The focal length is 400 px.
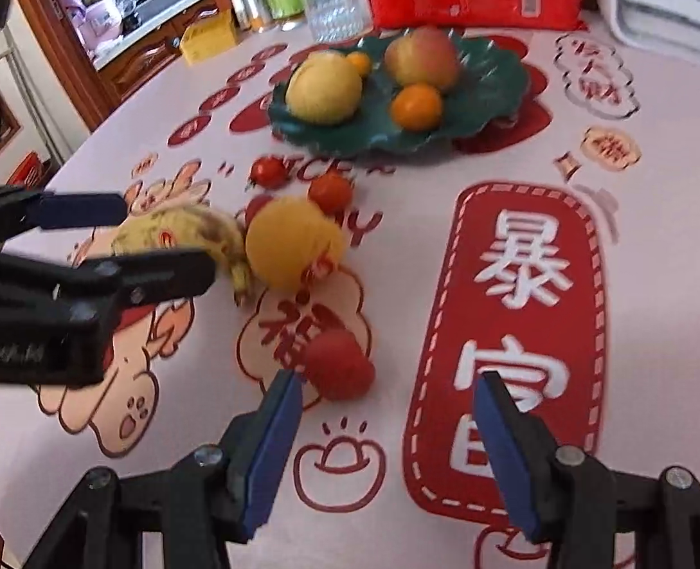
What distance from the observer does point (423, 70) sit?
281mm

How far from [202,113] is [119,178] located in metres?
0.128

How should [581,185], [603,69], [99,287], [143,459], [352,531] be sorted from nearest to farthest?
1. [99,287]
2. [352,531]
3. [143,459]
4. [581,185]
5. [603,69]

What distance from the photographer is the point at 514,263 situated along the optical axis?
0.683 ft

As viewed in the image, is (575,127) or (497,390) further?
(575,127)

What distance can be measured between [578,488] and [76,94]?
1.523 meters

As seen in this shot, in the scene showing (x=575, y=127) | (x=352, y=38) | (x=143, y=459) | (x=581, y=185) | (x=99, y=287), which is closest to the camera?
(x=99, y=287)

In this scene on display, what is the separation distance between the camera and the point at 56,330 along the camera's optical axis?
7.7 cm

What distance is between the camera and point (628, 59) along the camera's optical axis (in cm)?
31.8

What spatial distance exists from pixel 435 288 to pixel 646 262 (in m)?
0.132

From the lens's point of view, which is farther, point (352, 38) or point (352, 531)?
point (352, 38)

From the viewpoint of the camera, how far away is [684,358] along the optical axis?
148mm

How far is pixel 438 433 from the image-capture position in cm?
16.8

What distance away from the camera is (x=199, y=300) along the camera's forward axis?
251mm

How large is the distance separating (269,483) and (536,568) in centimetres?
12.7

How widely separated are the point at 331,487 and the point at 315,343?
0.069m

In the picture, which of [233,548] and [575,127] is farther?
[575,127]

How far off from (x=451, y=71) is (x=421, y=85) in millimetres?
41

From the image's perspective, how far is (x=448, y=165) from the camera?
26.7 cm

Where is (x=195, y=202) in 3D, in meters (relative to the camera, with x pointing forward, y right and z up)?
(0.318, -0.135, 0.070)

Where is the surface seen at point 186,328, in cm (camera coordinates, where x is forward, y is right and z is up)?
(24.0, -10.7, -2.9)

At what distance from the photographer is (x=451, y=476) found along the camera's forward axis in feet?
0.510

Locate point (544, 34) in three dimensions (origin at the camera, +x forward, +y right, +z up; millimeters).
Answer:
(381, 240, 321)
